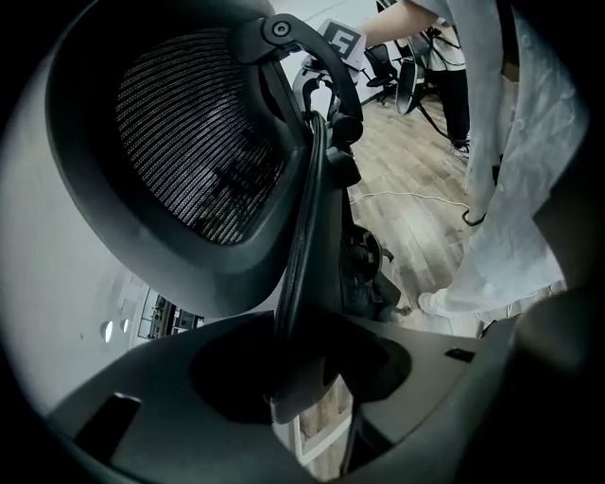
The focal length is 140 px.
> Where along the depth axis is pixel <407, 209>, counting from the camera (cm)?
95
> Which would the camera see as farther away: pixel <414, 313> or pixel <358, 208>?
pixel <358, 208>
> Ranking pixel <403, 128> and pixel <382, 233> by distance from the camera, which comes out farther?
pixel <403, 128>
> Judging from the image, how far is pixel <414, 313> from pixel <395, 149> (cm)?
161
> Pixel <406, 133> — depth (cm)?
123
